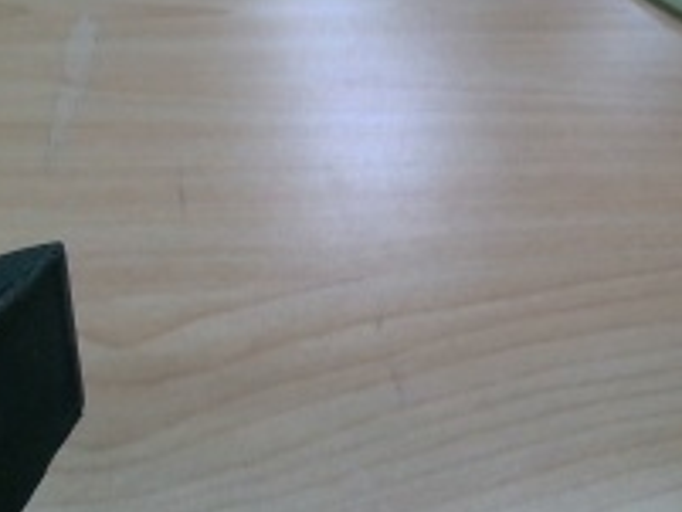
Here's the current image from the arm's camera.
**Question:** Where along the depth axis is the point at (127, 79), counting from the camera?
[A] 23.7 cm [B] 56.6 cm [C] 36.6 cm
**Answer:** A

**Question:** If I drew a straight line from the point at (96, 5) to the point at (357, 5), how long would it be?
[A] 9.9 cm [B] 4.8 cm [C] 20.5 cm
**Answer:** A

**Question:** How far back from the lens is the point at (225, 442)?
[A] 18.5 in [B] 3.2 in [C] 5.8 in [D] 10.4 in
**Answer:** C

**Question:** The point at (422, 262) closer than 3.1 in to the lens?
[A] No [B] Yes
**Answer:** A

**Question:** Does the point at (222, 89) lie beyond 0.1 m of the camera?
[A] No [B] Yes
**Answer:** B

